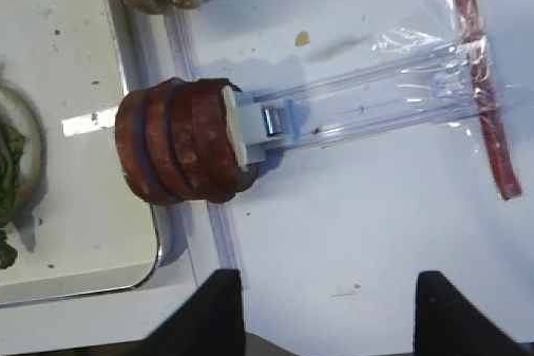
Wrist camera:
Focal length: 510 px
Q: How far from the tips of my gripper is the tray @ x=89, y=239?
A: 26.7 cm.
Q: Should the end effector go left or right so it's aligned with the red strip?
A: Right.
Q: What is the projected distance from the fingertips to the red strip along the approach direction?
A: 13.9 cm.
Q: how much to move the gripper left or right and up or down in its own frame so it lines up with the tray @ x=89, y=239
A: 15.5 cm left; 9.9 cm down.
